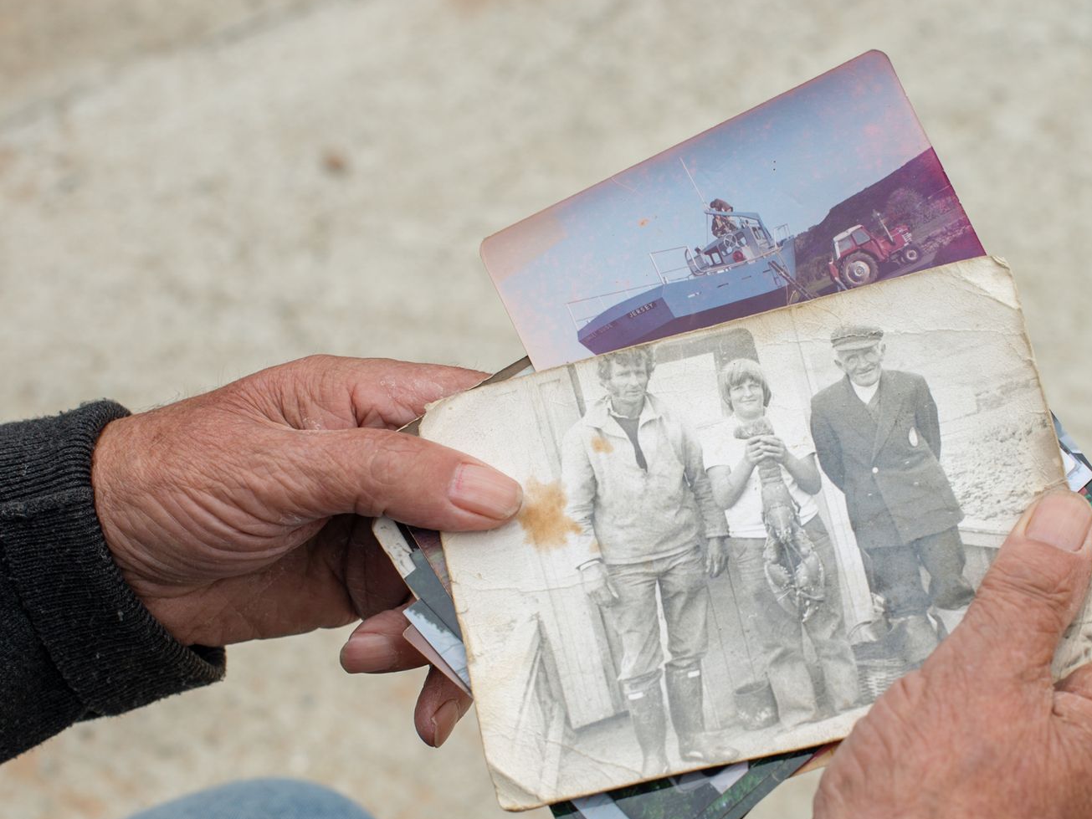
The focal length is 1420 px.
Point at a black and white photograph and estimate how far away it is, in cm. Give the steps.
Pixel: (742, 531)
Edge pixels: (474, 681), (1031, 365)
Apparent size = √((1031 - 474)² + (681 - 365)²) = 640 px
Real size ≈ 14.3 cm
Depth = focal length × real size / apparent size = 1420 × 14.3 / 640 = 31.7 cm
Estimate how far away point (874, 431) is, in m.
0.316
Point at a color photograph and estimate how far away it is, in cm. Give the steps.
Pixel: (735, 220)
Edge pixels: (502, 300), (936, 156)
Apparent size = √((936 - 502)² + (300 - 156)²) = 457 px
Real size ≈ 10.7 cm
Depth = focal length × real size / apparent size = 1420 × 10.7 / 457 = 33.2 cm
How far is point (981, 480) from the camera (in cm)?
31.2
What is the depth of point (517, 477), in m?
0.320
